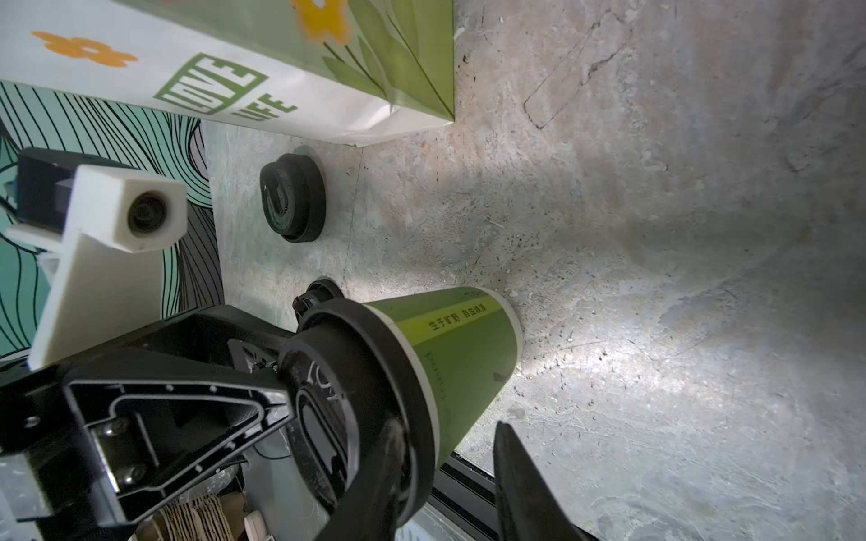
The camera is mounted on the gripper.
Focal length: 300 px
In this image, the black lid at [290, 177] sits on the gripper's left.
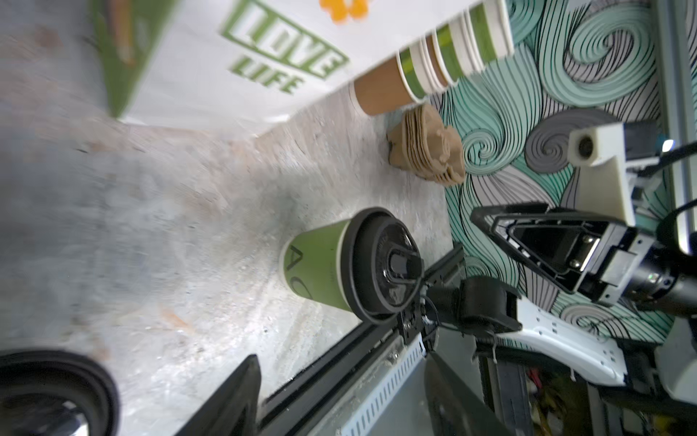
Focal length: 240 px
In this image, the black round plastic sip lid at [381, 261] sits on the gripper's right.
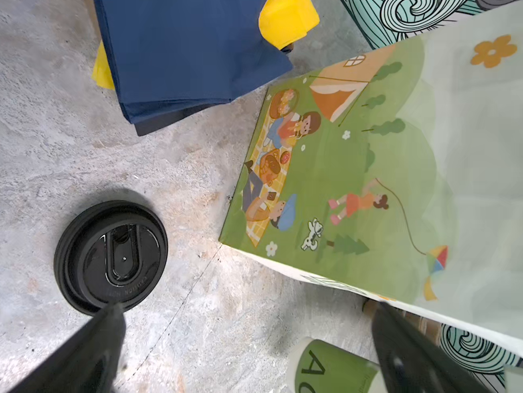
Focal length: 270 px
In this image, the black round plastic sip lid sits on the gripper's left.
